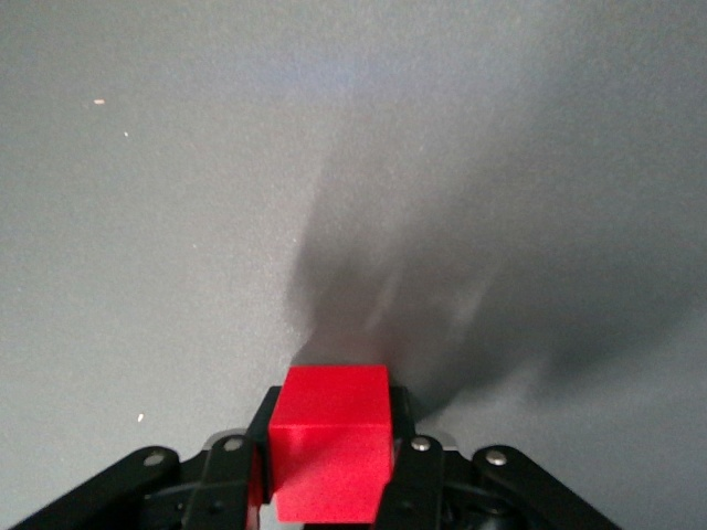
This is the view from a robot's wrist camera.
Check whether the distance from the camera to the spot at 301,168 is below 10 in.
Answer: yes
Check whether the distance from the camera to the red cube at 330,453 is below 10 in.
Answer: yes
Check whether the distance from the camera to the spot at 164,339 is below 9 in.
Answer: yes
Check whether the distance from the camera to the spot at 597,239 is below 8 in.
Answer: yes
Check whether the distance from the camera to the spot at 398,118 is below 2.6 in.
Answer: no
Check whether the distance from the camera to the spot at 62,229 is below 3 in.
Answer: no
